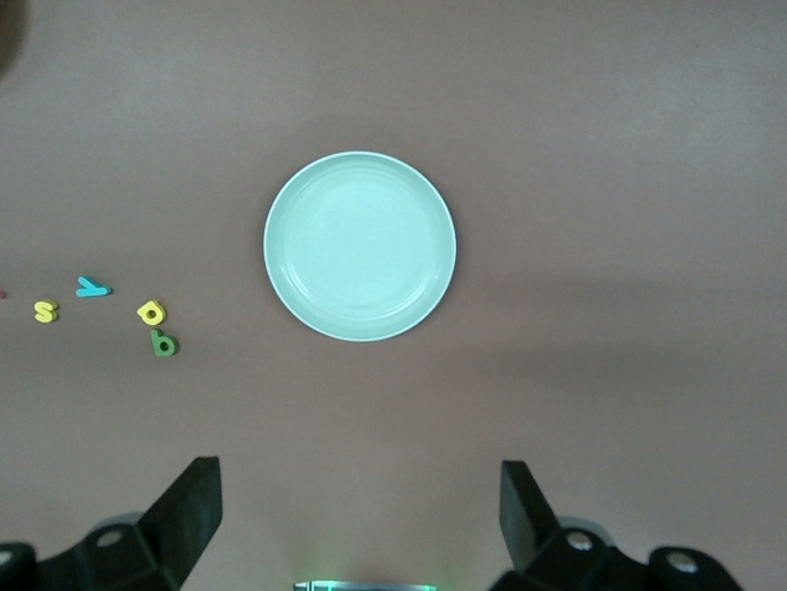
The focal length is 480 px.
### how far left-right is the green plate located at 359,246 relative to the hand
Left 0.025 m.

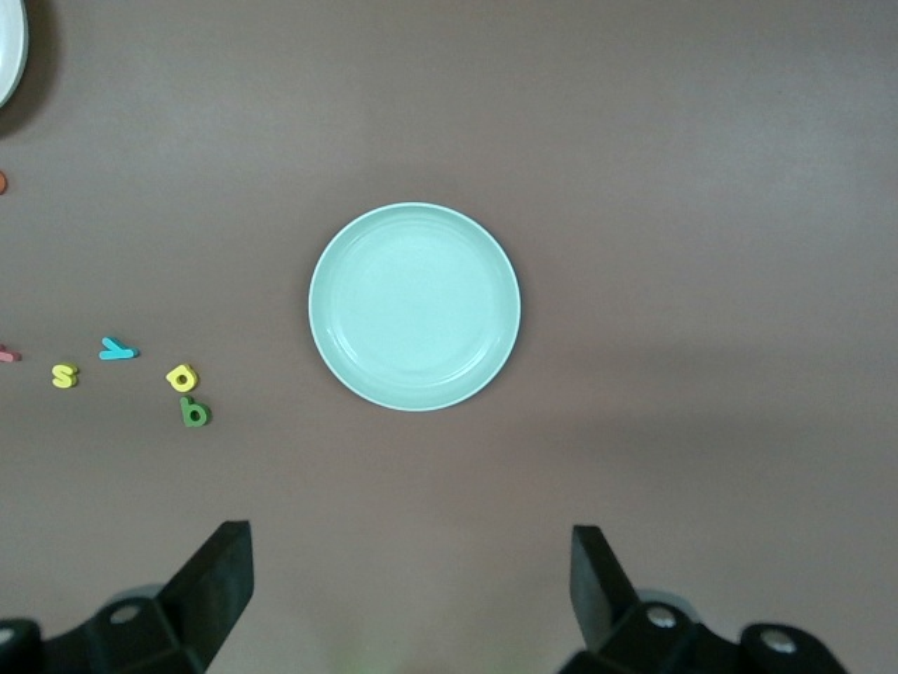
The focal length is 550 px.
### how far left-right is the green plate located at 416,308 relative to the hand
Left 0.021 m.

